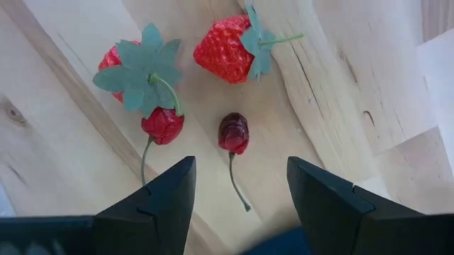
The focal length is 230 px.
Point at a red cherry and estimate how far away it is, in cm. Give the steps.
Pixel: (162, 125)
Opposite edges: (153, 111), (175, 137)
Apparent span = √((175 − 153)² + (137 − 111)²) = 34 px
Physical span ≈ 2.0 cm
Distance from the camera = focal length × physical span ÷ apparent span = 230 × 2.0 ÷ 34 = 13.5 cm
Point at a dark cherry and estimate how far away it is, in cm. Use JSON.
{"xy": [233, 132], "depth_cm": 12.8}
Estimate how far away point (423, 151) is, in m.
0.153
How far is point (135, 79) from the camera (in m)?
0.109
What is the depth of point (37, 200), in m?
0.154
